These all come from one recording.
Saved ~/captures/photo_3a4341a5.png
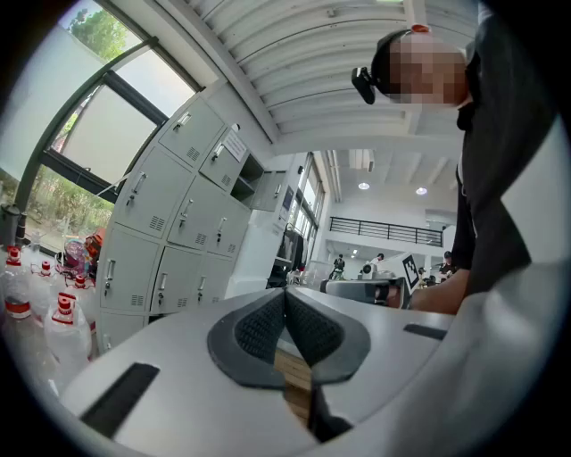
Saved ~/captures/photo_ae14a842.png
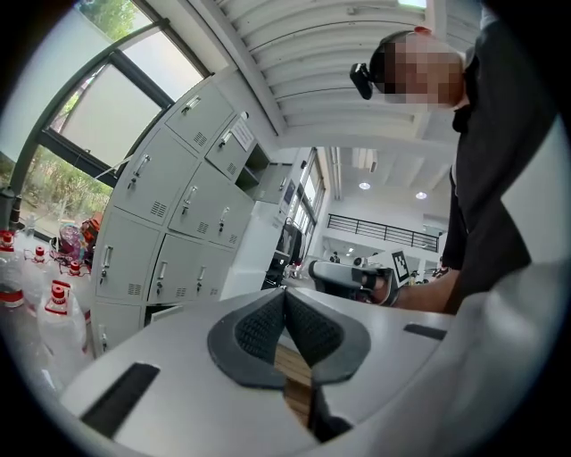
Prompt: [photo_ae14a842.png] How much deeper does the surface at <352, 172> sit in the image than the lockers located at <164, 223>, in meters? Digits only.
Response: 4.5

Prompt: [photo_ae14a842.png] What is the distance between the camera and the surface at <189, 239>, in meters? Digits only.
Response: 0.7

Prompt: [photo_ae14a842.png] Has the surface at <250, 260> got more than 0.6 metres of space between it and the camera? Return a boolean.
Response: true

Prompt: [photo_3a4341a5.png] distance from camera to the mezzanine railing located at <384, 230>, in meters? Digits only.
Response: 5.5

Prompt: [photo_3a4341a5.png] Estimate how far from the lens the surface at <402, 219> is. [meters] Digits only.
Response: 5.1

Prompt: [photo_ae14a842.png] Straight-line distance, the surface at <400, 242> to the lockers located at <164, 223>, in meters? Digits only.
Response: 7.6

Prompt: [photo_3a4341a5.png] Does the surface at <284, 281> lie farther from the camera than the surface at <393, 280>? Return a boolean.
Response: true

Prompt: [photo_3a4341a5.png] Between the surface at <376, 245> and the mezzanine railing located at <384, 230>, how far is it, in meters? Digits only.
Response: 0.8

